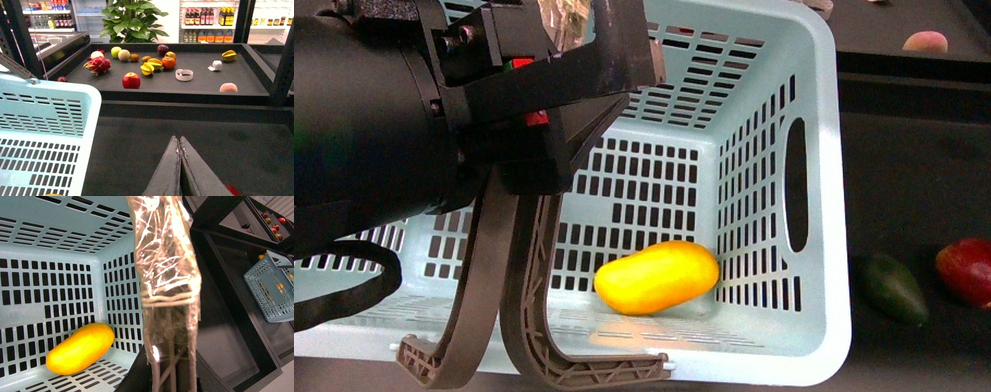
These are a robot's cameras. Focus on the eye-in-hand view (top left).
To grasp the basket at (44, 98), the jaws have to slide left.
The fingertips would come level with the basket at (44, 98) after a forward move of 0.287 meters.
